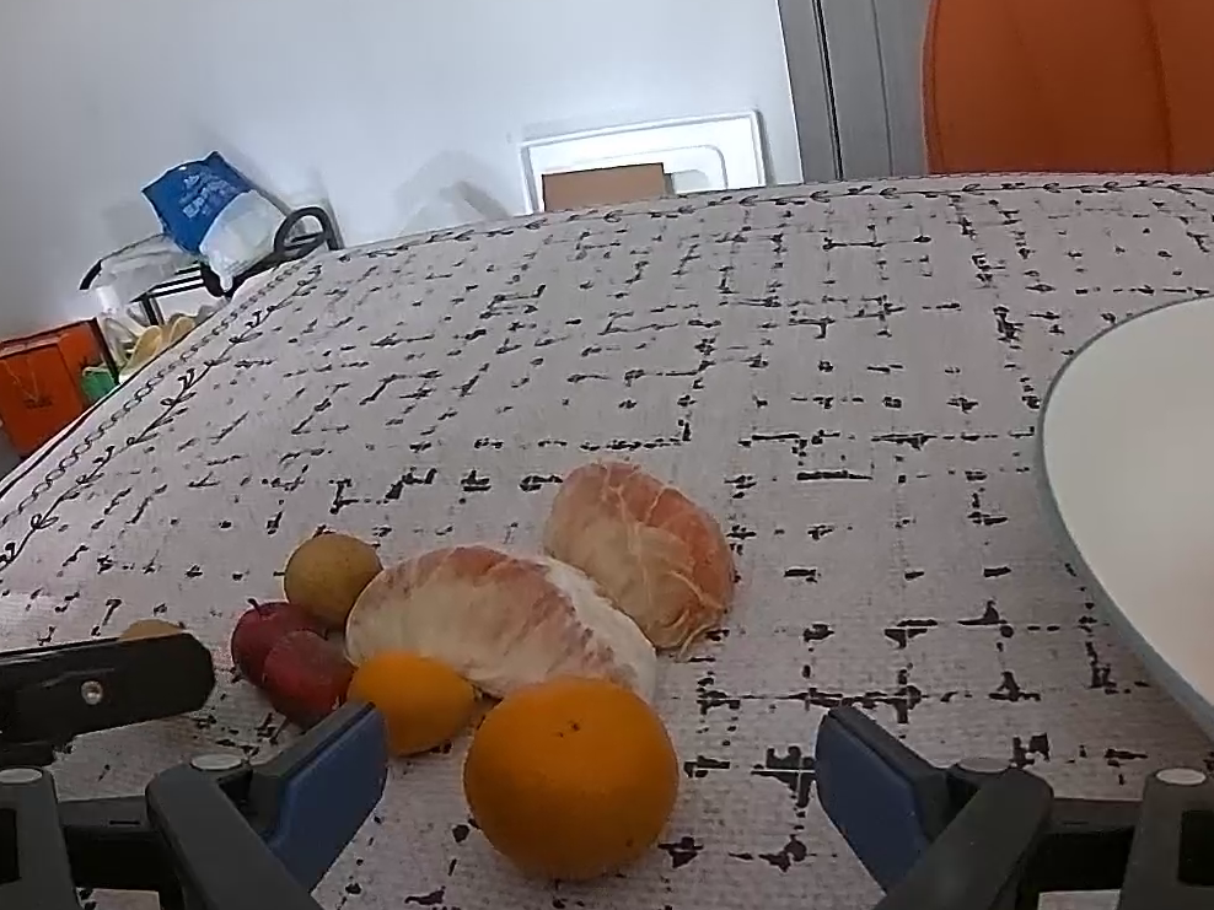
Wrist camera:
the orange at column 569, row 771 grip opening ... 4 centimeters
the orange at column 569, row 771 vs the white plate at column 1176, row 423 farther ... the white plate
